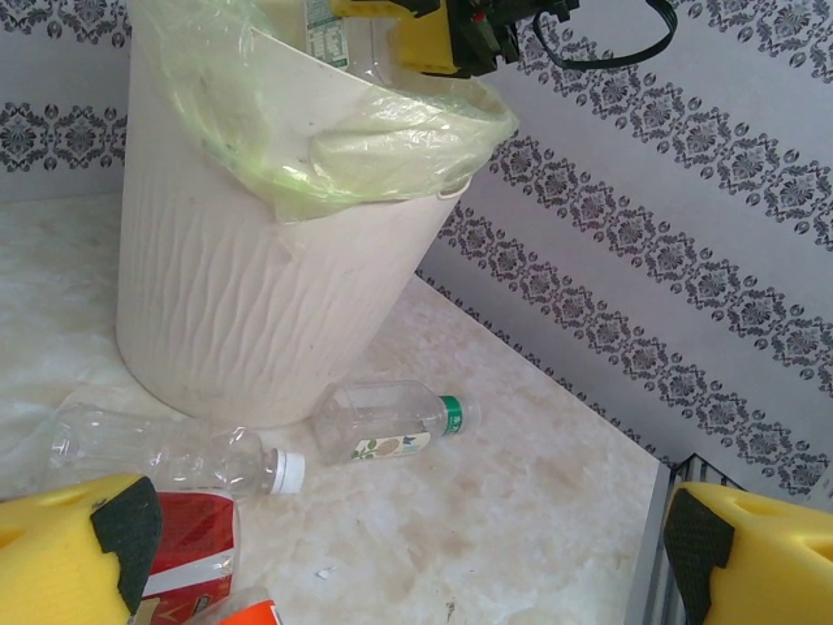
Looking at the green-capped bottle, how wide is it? Roughly 0.065 meters
